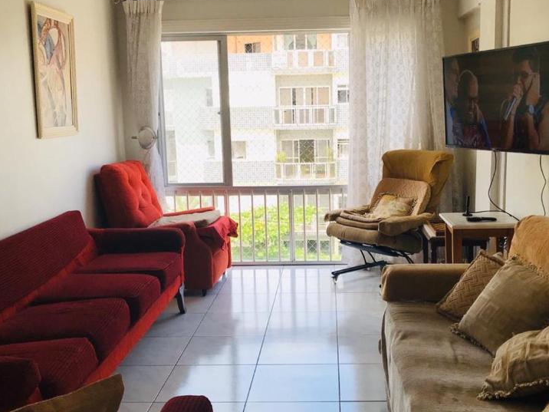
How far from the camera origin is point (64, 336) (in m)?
2.89

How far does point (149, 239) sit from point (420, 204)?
2.03 m

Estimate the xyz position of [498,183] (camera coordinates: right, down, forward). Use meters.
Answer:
(1.52, -0.15, 4.23)

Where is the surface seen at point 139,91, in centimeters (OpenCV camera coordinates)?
(-117, -99, 556)

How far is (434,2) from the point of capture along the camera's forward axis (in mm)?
5190

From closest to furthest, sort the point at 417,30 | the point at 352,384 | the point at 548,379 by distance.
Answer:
the point at 548,379 → the point at 352,384 → the point at 417,30

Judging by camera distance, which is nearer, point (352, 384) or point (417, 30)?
point (352, 384)

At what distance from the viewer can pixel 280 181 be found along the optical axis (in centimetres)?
585

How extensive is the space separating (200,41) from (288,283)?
229 centimetres

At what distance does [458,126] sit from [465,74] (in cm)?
42

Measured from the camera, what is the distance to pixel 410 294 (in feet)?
10.1

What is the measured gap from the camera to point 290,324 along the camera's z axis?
13.8ft

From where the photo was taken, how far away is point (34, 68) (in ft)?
13.3

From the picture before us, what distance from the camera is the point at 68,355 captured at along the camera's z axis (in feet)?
8.72

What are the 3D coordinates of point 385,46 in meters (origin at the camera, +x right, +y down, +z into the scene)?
(0.93, -1.34, 5.29)

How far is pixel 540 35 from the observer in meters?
3.40

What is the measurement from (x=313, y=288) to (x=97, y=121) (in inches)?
86.5

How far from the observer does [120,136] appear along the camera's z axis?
5688 mm

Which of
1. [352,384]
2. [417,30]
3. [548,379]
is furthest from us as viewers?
[417,30]

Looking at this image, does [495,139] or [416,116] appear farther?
[416,116]

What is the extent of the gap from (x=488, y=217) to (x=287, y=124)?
7.90ft

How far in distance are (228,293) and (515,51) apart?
2796 millimetres

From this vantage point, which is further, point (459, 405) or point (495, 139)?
point (495, 139)
